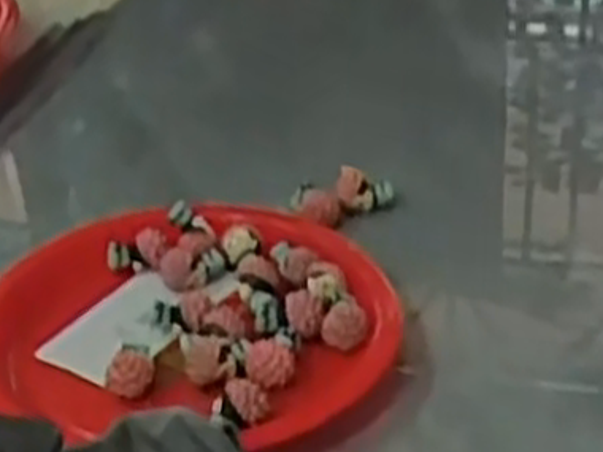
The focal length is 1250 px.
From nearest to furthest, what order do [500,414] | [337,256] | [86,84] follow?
[500,414]
[337,256]
[86,84]

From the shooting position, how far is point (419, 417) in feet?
1.66

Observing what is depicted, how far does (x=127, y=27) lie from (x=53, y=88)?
106 millimetres

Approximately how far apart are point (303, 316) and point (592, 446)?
13.1 centimetres

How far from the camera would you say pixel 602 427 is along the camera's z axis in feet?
1.66

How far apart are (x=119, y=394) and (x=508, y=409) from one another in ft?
0.52

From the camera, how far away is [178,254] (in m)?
0.58

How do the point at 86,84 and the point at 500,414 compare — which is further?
the point at 86,84

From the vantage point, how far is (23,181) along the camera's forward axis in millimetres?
703

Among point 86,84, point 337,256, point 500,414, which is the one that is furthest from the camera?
point 86,84

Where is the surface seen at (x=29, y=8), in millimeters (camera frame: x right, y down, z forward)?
(-210, -168, 963)

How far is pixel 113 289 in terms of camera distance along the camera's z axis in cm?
58.7

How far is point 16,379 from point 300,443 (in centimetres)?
12.7

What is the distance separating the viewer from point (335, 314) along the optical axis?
1.746ft

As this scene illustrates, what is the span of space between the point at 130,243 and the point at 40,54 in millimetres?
279

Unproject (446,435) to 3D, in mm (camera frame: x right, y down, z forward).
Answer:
(56, 81, 485)

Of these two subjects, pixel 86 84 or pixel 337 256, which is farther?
pixel 86 84

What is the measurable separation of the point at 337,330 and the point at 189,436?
122 millimetres

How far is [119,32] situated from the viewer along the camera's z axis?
34.13 inches

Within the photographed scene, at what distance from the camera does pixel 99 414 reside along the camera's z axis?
0.51 meters

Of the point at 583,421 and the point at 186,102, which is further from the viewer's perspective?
the point at 186,102

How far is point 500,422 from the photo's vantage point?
49.4 cm

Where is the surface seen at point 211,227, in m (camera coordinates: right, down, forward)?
(-0.043, 0.001, 0.595)
